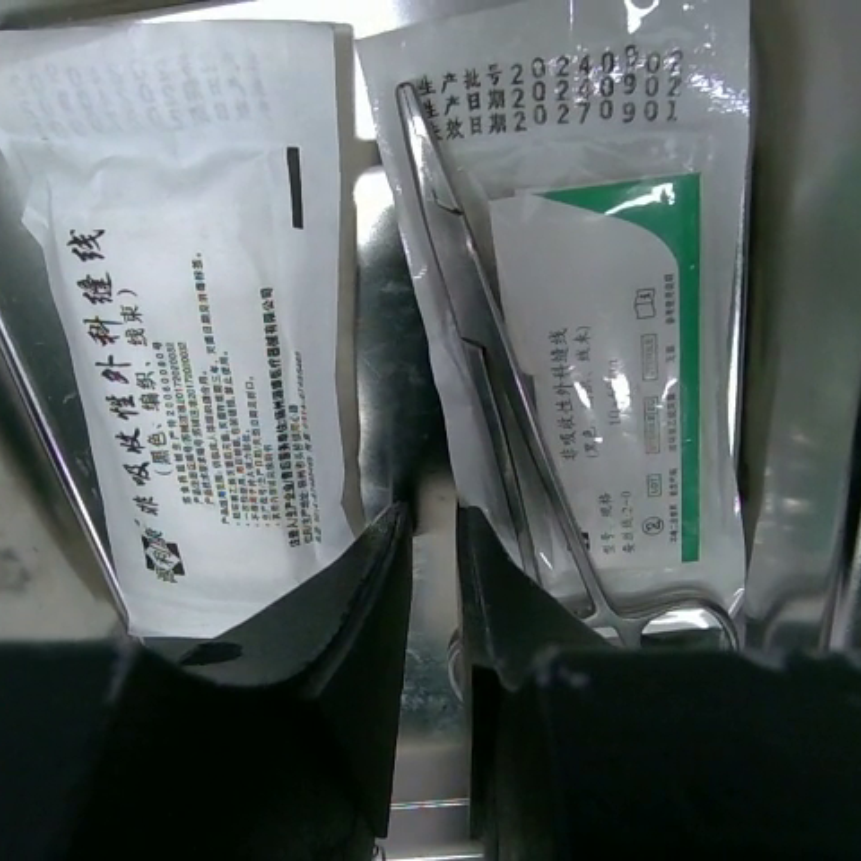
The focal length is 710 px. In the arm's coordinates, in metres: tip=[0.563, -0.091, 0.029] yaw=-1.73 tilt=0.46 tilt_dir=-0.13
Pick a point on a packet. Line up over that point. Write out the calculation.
Packet: at (171, 151)
Going straight down, the gripper lands at: (437, 519)
Offset right in the image ≈ -0.040 m
Offset up in the image ≈ 0.073 m
Image right, in the arm's axes = (cos(yaw), sin(yaw)) = (cos(-1.73), sin(-1.73)) = (-0.159, -0.987)
Image up, in the arm's axes = (-sin(yaw), cos(yaw)) = (0.987, -0.159)
Move = offset right × image right + offset up × image up = -0.040 × (-0.159, -0.987) + 0.073 × (0.987, -0.159) = (0.078, 0.028) m
Goal = tip + move = (0.563, -0.091) + (0.078, 0.028) = (0.641, -0.063) m
Length of the move = √(0.078² + 0.028²) = 0.083 m
Lined up before the move (within 0.02 m)? 0.083 ≥ 0.02, so no
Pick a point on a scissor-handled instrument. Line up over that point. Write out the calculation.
Scissor-handled instrument: at (458, 277)
Going straight down, the gripper lands at: (437, 519)
Offset right in the image ≈ 0.005 m
Offset up in the image ≈ 0.052 m
Image right, in the arm's axes = (cos(yaw), sin(yaw)) = (cos(-1.73), sin(-1.73)) = (-0.159, -0.987)
Image up, in the arm's axes = (-sin(yaw), cos(yaw)) = (0.987, -0.159)
Move = offset right × image right + offset up × image up = 0.005 × (-0.159, -0.987) + 0.052 × (0.987, -0.159) = (0.051, -0.013) m
Goal = tip + move = (0.563, -0.091) + (0.051, -0.013) = (0.614, -0.104) m
Length of the move = √(0.051² + (-0.013)²) = 0.053 m
Lined up before the move (within 0.02 m)? 0.053 ≥ 0.02, so no
